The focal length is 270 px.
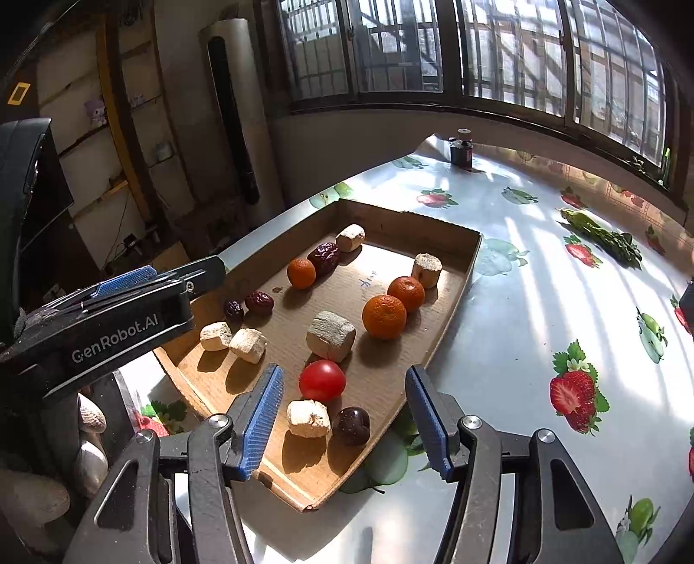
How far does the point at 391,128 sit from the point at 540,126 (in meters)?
0.79

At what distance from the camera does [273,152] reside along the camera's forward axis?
172.1 centimetres

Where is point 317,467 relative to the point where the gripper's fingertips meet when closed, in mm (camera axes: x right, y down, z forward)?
(-18, 74, 21)

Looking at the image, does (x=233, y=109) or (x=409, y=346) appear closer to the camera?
(x=409, y=346)

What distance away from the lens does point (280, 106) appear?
5.268 ft

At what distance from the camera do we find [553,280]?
244 millimetres

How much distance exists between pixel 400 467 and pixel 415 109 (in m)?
1.44

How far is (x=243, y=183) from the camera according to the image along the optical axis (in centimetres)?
168.1

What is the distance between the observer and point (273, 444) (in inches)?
6.43

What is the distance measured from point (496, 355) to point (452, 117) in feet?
4.16

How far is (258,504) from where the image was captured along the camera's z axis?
0.13 meters

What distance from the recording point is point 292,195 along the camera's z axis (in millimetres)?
2018

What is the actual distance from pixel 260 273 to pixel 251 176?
5.516 feet

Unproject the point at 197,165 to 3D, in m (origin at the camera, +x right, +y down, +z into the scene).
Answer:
(-1.017, -0.940, 1.487)

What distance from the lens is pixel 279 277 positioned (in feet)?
0.98

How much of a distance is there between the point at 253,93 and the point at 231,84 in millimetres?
191

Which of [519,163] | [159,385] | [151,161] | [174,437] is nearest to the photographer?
[174,437]

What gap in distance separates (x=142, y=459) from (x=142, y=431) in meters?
0.01

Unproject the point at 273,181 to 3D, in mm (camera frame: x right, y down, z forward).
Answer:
(-524, -881, 1811)

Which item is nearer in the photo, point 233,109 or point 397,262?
point 397,262

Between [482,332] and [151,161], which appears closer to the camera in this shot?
[482,332]

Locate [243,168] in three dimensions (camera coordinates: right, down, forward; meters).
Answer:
(-0.689, -0.908, 1.595)

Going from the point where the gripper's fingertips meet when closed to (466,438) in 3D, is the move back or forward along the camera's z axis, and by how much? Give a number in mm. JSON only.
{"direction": "back", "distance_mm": 60}

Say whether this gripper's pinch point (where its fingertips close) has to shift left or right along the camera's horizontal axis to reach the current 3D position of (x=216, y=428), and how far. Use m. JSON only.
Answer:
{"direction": "left", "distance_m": 0.042}

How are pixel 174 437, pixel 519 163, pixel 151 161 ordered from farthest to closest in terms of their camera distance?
pixel 151 161 > pixel 519 163 > pixel 174 437

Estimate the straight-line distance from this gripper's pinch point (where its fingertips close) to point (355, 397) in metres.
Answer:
0.07

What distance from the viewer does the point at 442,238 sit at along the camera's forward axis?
291mm
